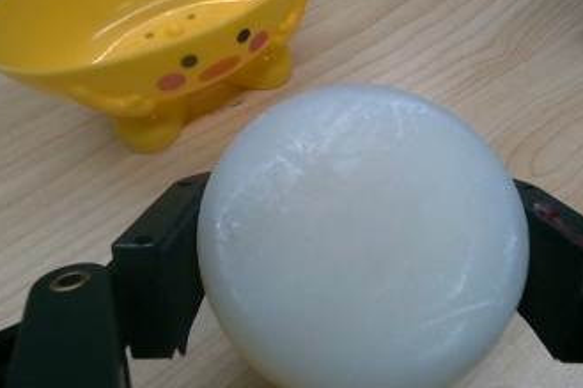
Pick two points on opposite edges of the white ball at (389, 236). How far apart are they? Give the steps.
Actual size ≈ 6.1 cm
Edges: (199, 236), (527, 236)
Size in the image = 527 - 199 = 328 px
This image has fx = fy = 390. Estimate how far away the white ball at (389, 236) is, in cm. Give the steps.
Distance from the camera = focal length × actual size / size in the image = 390 × 6.1 / 328 = 7.3 cm
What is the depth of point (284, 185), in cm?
7.2
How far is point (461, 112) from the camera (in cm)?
17.8
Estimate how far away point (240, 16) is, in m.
0.126
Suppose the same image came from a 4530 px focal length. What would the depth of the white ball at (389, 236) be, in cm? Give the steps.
Distance from the camera = focal length × actual size / size in the image = 4530 × 6.1 / 328 = 84.2 cm
